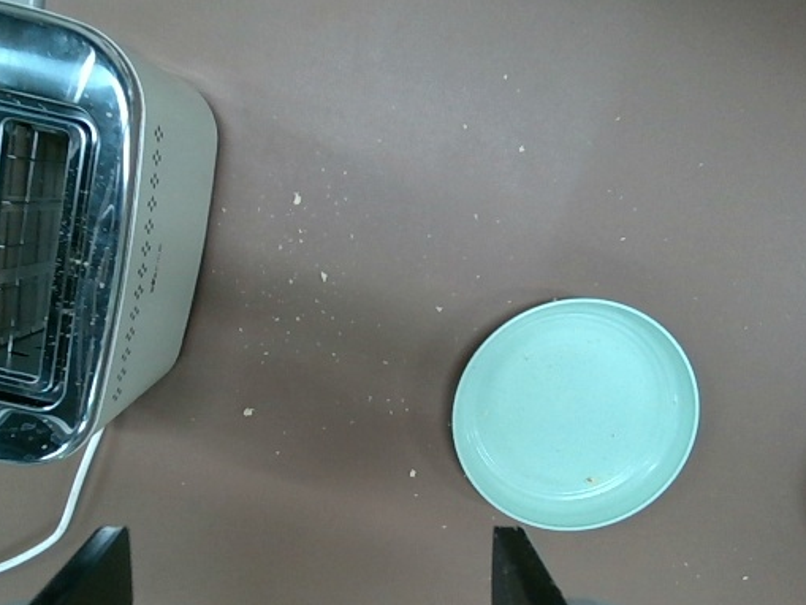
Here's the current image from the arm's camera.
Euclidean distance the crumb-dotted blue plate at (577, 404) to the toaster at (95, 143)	0.413 m
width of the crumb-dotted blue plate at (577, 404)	0.199 m
